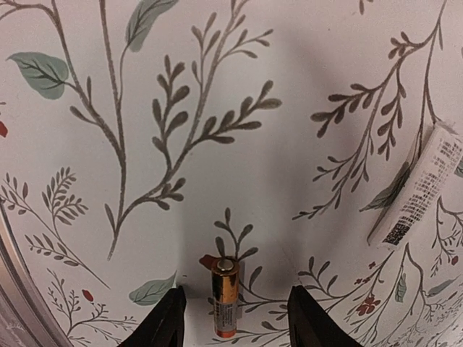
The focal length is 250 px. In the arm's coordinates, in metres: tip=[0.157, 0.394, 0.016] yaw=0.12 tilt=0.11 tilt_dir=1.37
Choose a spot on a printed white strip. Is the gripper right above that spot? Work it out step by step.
Printed white strip: at (423, 181)
Going straight down, the gripper lands at: (235, 299)
Error right in the picture: about 0.074 m
Error up in the picture: about 0.049 m
Picture right, in the arm's axes = (cos(yaw), sin(yaw)) = (cos(0.12), sin(0.12)) = (0.993, 0.120)
Picture up, in the arm's axes = (-sin(yaw), cos(yaw)) = (-0.120, 0.993)
Move = error right * picture right + error up * picture up = 0.074 * (0.993, 0.120) + 0.049 * (-0.120, 0.993) = (0.068, 0.058) m
New position = tip + move = (0.157, 0.394) + (0.068, 0.058) = (0.225, 0.452) m
Distance to move = sqrt(0.068^2 + 0.058^2) = 0.089 m
Lined up (within 0.02 m)? 0.089 >= 0.02, so no
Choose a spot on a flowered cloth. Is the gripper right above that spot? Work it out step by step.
Flowered cloth: at (289, 108)
Going straight down, the gripper lands at: (235, 299)
Error right in the picture: about 0.018 m
Error up in the picture: about 0.074 m
Picture right, in the arm's axes = (cos(yaw), sin(yaw)) = (cos(0.12), sin(0.12)) = (0.993, 0.120)
Picture up, in the arm's axes = (-sin(yaw), cos(yaw)) = (-0.120, 0.993)
Move = error right * picture right + error up * picture up = 0.018 * (0.993, 0.120) + 0.074 * (-0.120, 0.993) = (0.009, 0.076) m
New position = tip + move = (0.157, 0.394) + (0.009, 0.076) = (0.166, 0.470) m
Distance to move = sqrt(0.009^2 + 0.076^2) = 0.077 m
Lined up (within 0.02 m)? 0.077 >= 0.02, so no
